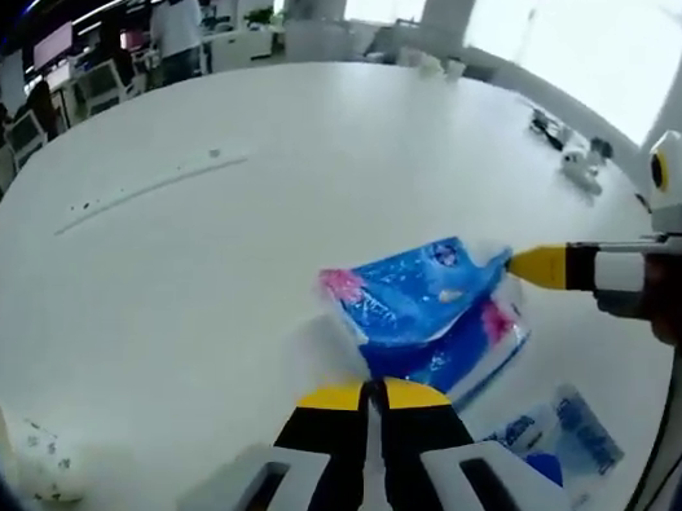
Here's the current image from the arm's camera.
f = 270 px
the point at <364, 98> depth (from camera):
50 centimeters
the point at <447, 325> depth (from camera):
14 centimeters
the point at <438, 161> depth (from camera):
35 centimeters
